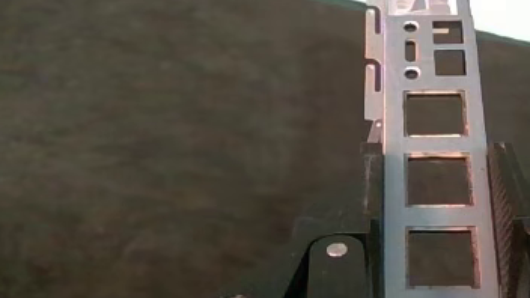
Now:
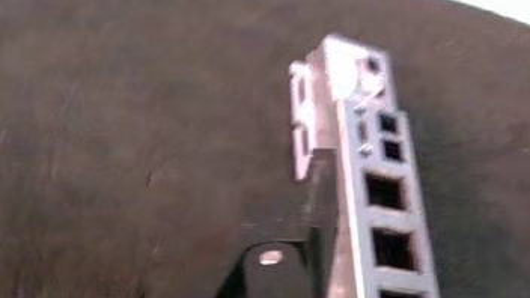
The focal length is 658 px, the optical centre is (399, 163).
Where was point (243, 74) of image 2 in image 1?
[217, 124]
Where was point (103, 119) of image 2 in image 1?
[71, 188]
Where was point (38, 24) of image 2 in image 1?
out of view
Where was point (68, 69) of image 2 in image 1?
[32, 136]
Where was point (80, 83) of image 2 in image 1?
[46, 150]
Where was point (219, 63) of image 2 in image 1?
[191, 114]
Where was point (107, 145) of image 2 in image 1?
[77, 216]
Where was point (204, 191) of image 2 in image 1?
[181, 257]
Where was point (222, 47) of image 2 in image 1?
[194, 96]
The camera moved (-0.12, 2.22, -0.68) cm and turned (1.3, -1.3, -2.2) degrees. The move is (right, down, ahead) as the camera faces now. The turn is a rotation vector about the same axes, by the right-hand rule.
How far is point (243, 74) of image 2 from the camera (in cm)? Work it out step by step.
Match in image 1: (217, 124)
Lens distortion: small
Corrected for the turn = (217, 124) rotated by (-1.3, 1.3, 2.2) degrees = (235, 133)
Shift in y = 133 − 74 = 59 px
Pixels from centre = 133 − 163 = -30 px
Depth = (focal length × move down − pixels from centre × move ahead) ÷ shift = (658 × 2.22 − (-30) × (-0.68)) ÷ 59 = (1460.76 − 20.4) ÷ 59 = 1440.36 ÷ 59 = 24.4 cm
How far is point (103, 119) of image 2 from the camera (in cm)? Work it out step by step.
Match in image 1: (71, 188)
Lens distortion: small
Corrected for the turn = (71, 188) rotated by (-1.3, 1.3, 2.2) degrees = (88, 190)
Shift in y = 190 − 119 = 71 px
Pixels from centre = 190 − 163 = 27 px
Depth = (focal length × move down − pixels from centre × move ahead) ÷ shift = (658 × 2.22 − 27 × (-0.68)) ÷ 71 = (1460.76 − (-18.36)) ÷ 71 = 1479.12 ÷ 71 = 20.8 cm
